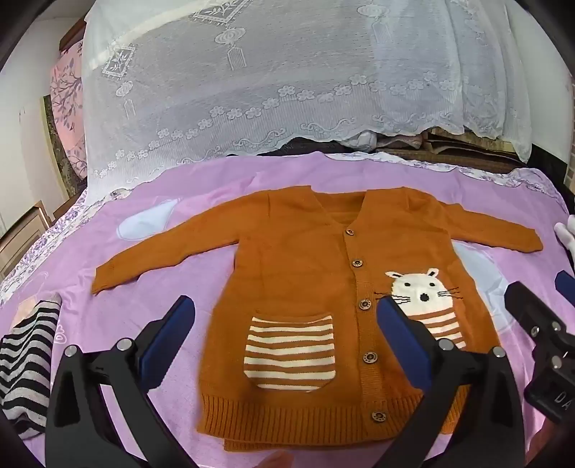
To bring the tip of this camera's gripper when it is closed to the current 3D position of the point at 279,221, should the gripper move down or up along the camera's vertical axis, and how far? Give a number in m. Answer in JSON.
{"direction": "up", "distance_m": 0.058}

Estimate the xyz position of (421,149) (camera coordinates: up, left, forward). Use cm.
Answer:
(28.2, -44.1, 58.1)

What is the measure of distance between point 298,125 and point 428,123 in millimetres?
406

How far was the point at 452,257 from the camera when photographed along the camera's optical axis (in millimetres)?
232

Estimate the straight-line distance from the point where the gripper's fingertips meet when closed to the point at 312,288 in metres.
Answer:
0.12

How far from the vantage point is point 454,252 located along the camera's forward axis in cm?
23.8

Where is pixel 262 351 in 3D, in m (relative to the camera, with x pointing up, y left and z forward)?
(-0.104, 0.021, 0.181)

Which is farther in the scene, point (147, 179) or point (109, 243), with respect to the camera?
point (147, 179)

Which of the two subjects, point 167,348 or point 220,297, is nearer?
point 167,348

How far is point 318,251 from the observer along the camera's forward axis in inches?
11.27

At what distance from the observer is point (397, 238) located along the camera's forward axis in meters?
0.28

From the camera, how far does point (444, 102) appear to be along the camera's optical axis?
43.3cm

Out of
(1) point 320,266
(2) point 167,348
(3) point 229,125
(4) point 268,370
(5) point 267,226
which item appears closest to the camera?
(2) point 167,348

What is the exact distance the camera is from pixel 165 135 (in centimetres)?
63.9

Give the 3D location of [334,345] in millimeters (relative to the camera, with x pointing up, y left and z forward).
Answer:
(-97, -44, 178)

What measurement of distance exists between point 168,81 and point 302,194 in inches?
24.86

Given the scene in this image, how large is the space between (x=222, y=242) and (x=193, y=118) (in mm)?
546

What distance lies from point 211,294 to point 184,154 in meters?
0.63

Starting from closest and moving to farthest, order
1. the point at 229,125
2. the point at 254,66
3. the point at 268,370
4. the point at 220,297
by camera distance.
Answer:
1. the point at 268,370
2. the point at 220,297
3. the point at 254,66
4. the point at 229,125

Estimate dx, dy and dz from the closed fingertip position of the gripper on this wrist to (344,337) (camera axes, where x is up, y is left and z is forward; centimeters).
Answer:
(-5.8, -5.5, 5.3)

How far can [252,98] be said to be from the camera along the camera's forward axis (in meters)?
0.58

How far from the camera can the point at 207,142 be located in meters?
0.67

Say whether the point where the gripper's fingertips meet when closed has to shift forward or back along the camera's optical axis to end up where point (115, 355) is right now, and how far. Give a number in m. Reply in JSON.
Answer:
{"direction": "back", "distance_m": 0.076}

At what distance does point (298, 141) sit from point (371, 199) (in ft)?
1.28

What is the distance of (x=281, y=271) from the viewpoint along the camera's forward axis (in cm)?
26.5

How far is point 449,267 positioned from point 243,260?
0.875ft

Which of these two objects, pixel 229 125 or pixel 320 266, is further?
pixel 229 125
